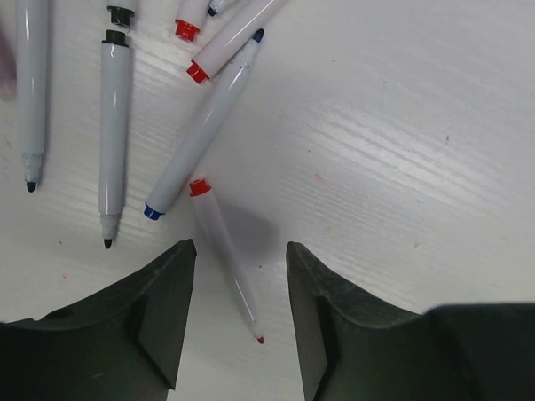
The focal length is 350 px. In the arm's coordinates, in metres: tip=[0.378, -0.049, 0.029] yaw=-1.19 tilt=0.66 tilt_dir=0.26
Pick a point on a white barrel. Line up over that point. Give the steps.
White barrel: at (263, 5)
Where the gripper would land: (238, 240)
Gap right in the picture ≈ 0.011 m
Gap up in the picture ≈ 0.095 m
Picture right, in the arm's axes = (cos(yaw), sin(yaw)) = (cos(-1.19), sin(-1.19)) = (0.372, -0.928)
Picture up, in the arm's axes = (-sin(yaw), cos(yaw)) = (0.928, 0.372)
Move = gap right * picture right + gap up * picture up = 0.011 * (0.372, -0.928) + 0.095 * (0.928, 0.372) = (0.092, 0.025) m
New position = tip + move = (0.378, -0.049) + (0.092, 0.025) = (0.470, -0.024) m
Distance to move = sqrt(0.092^2 + 0.025^2) = 0.095 m
Lined up before moving (within 0.02 m)? 0.095 >= 0.02, so no
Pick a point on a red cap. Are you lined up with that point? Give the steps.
Red cap: at (194, 71)
Where the gripper would land: (238, 240)
Gap right in the picture ≈ -0.017 m
Gap up in the picture ≈ 0.071 m
Picture right, in the arm's axes = (cos(yaw), sin(yaw)) = (cos(-1.19), sin(-1.19)) = (0.372, -0.928)
Picture up, in the arm's axes = (-sin(yaw), cos(yaw)) = (0.928, 0.372)
Move = gap right * picture right + gap up * picture up = -0.017 * (0.372, -0.928) + 0.071 * (0.928, 0.372) = (0.060, 0.042) m
New position = tip + move = (0.378, -0.049) + (0.060, 0.042) = (0.438, -0.007) m
Distance to move = sqrt(0.060^2 + 0.042^2) = 0.073 m
Lined up (within 0.02 m)? 0.073 >= 0.02, so no
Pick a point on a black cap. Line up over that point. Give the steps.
Black cap: at (114, 36)
Where the gripper would land: (238, 240)
Gap right in the picture ≈ -0.045 m
Gap up in the picture ≈ 0.084 m
Picture right, in the arm's axes = (cos(yaw), sin(yaw)) = (cos(-1.19), sin(-1.19)) = (0.372, -0.928)
Picture up, in the arm's axes = (-sin(yaw), cos(yaw)) = (0.928, 0.372)
Move = gap right * picture right + gap up * picture up = -0.045 * (0.372, -0.928) + 0.084 * (0.928, 0.372) = (0.061, 0.073) m
New position = tip + move = (0.378, -0.049) + (0.061, 0.073) = (0.439, 0.024) m
Distance to move = sqrt(0.061^2 + 0.073^2) = 0.095 m
Lined up before moving (within 0.02 m)? 0.095 >= 0.02, so no
